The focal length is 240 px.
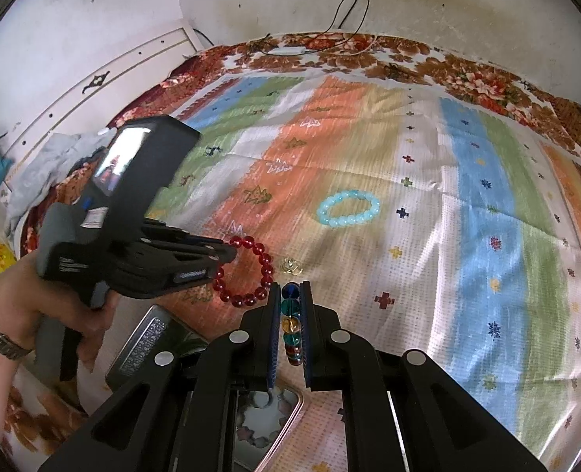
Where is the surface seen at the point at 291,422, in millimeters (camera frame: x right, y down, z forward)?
(1, 154, 157)

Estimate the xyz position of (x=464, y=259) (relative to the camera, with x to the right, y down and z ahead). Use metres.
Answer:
(0.204, 0.028, 0.230)

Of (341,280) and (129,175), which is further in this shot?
(341,280)

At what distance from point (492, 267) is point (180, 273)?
32.2 centimetres

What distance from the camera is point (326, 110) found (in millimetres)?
456

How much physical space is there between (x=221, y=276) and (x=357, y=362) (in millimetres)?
220

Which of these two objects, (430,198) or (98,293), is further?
(430,198)

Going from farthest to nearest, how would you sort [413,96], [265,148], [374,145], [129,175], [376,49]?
[376,49], [413,96], [265,148], [374,145], [129,175]

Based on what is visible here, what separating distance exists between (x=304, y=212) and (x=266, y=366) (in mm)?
246

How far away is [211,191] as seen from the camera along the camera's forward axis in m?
0.35

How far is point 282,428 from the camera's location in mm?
150

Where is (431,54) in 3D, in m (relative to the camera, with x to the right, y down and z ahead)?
(0.500, -0.649, 0.568)

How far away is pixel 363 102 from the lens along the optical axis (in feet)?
1.52

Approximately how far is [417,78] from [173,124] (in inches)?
29.13

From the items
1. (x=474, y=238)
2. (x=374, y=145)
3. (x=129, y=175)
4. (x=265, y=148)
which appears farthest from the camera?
(x=265, y=148)

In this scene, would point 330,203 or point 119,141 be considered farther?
point 330,203

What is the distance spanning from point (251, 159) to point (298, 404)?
1.147 ft

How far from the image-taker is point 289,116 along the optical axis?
0.46 m

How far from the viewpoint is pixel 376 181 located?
1.031 feet

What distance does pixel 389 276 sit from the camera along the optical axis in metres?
0.24

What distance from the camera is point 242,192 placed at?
0.34m

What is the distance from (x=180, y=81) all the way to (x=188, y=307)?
916mm

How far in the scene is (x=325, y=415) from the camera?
160mm
